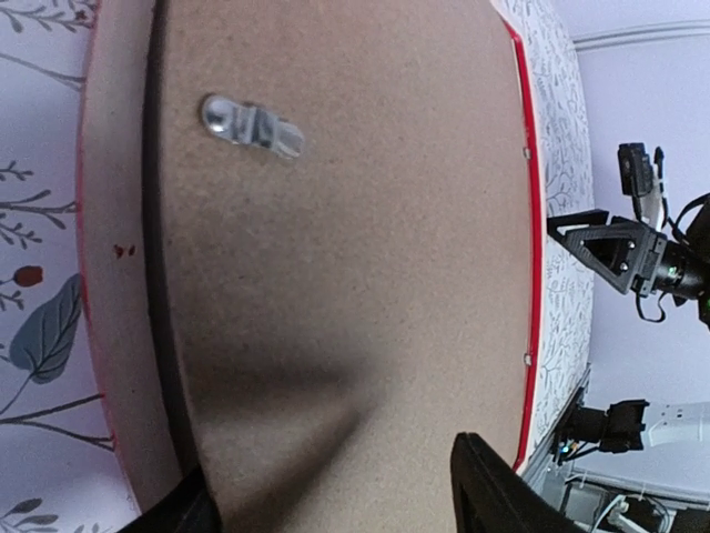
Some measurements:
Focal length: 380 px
Prompt: you're the gripper. is the small metal clip less than 20 cm from your fingertips? Yes or no?
Response: yes

